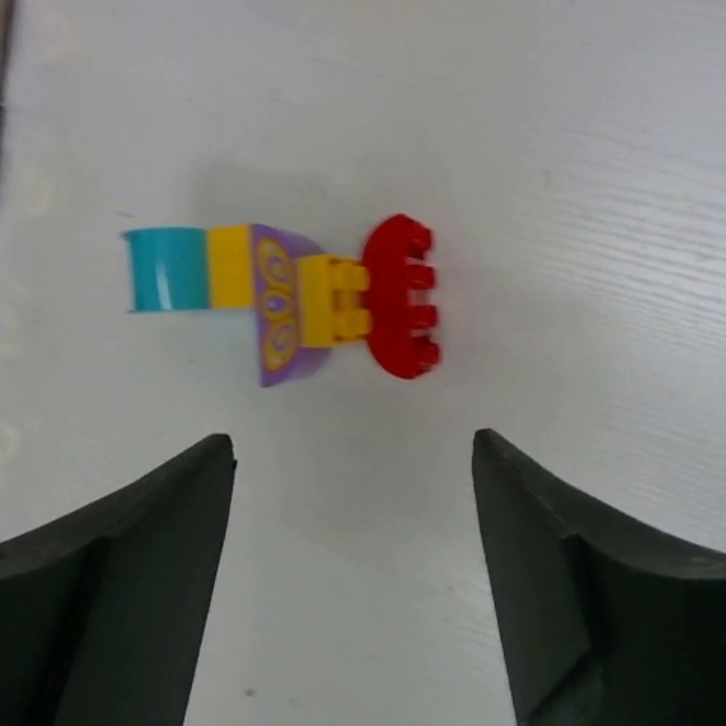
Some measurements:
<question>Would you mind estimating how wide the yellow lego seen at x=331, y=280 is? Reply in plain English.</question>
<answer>roughly 23 millimetres</answer>
